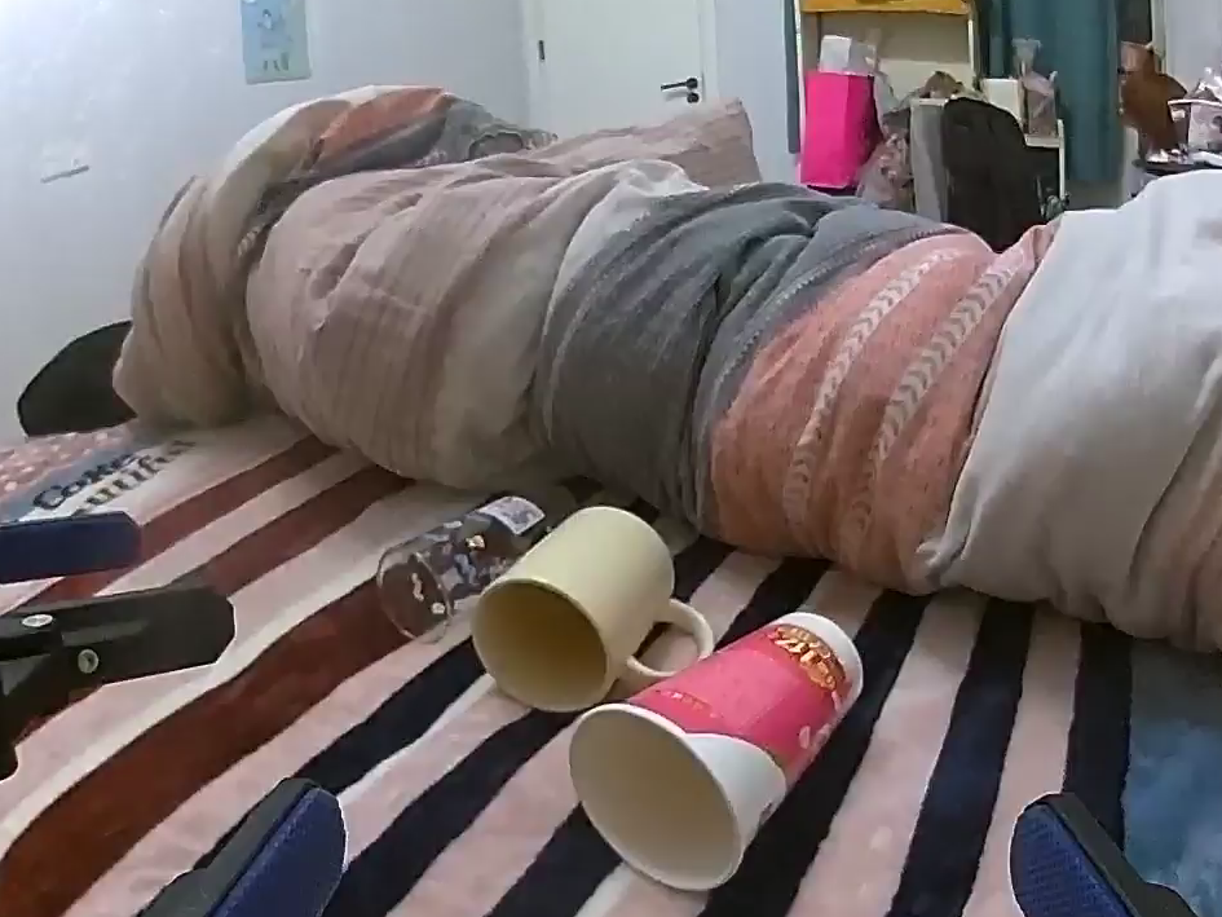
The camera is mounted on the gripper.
Compared with the cup near (x=682, y=771), the small bottle near (x=451, y=561) sits to the left in the photo.
toward the small bottle near (x=451, y=561), the camera-relative depth direction for the cup near (x=682, y=771): farther
The vertical direction in the picture that takes the cup near (x=682, y=771) to the small bottle near (x=451, y=561) is up.
